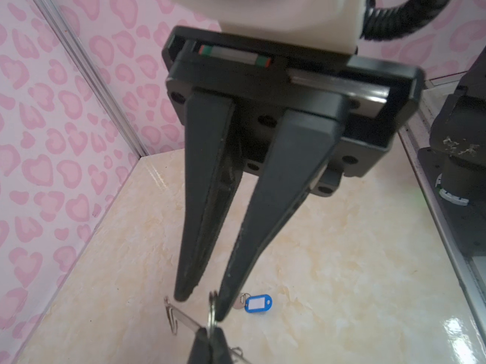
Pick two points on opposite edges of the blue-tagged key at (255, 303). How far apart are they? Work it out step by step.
Real size ≈ 4.1 cm
Edge pixels: (245, 305), (272, 301)
Size in the image = √((272 - 245)² + (305 - 301)²) = 27 px
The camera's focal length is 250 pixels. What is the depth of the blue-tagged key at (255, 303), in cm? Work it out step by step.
Distance from the camera = focal length · real size / size in the image = 250 · 4.1 / 27 = 38.0 cm
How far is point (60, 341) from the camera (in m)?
0.476
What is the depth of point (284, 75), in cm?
9.3
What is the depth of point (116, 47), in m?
0.683
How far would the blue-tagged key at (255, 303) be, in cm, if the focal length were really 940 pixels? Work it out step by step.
Distance from the camera = focal length · real size / size in the image = 940 · 4.1 / 27 = 142.7 cm
